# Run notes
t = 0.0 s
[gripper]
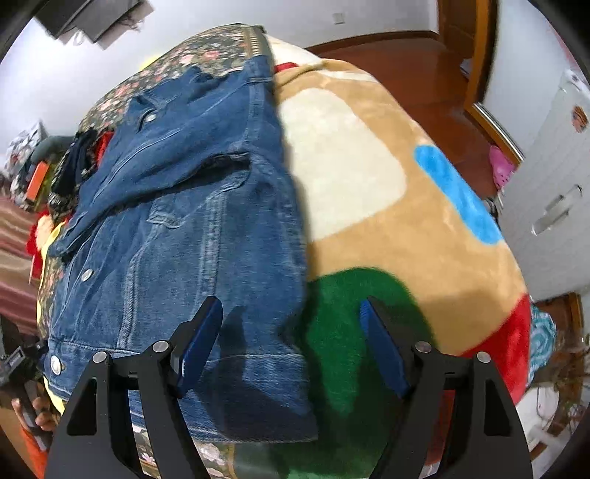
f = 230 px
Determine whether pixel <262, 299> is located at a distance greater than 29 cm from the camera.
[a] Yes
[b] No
[b] No

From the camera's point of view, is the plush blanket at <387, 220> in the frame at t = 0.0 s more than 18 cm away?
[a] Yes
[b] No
[b] No

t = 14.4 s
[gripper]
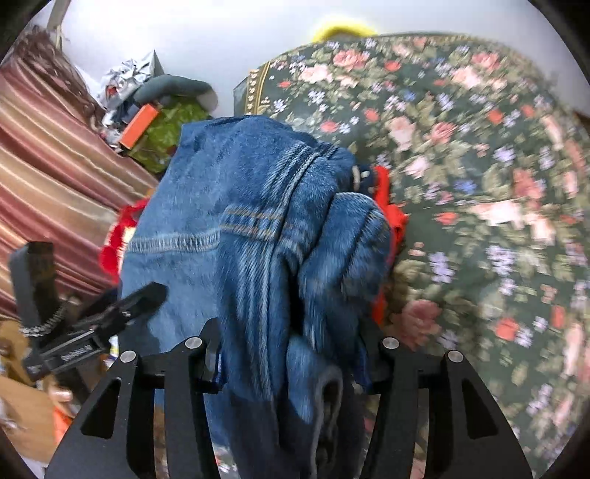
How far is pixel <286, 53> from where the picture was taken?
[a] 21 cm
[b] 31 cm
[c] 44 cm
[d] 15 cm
[b] 31 cm

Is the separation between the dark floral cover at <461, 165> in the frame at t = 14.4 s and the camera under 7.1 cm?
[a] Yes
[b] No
[b] No

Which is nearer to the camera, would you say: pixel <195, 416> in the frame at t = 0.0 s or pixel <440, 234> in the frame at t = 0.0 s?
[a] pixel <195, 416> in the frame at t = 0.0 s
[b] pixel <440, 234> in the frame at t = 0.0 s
[a] pixel <195, 416> in the frame at t = 0.0 s

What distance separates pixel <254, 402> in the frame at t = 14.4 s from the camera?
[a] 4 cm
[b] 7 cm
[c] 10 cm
[b] 7 cm

